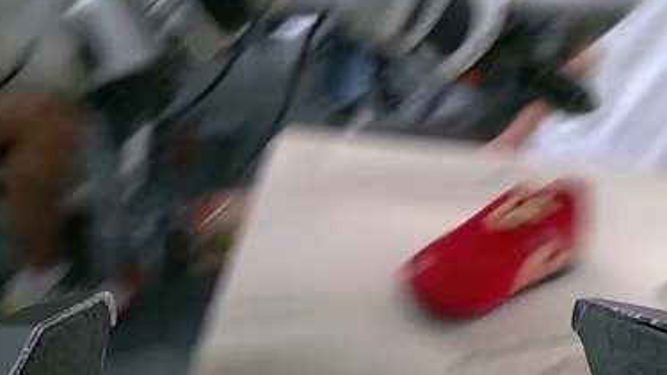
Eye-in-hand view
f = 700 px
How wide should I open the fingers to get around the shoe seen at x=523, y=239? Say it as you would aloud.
six centimetres

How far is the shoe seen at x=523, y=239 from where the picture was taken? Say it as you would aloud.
forty-eight centimetres

